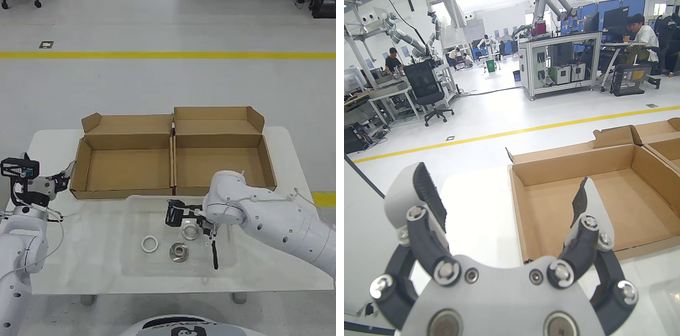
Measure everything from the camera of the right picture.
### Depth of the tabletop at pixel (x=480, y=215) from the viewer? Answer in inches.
I'd say 14.4 inches.

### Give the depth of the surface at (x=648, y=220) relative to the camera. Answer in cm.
Its depth is about 29.0 centimetres.

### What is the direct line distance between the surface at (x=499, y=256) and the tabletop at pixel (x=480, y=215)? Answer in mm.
It comes to 106 millimetres.

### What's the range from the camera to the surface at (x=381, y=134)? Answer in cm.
276.6 centimetres from the camera.

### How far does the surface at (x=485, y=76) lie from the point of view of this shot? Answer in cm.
Estimated at 495.8 centimetres.

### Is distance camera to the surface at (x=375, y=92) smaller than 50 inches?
no

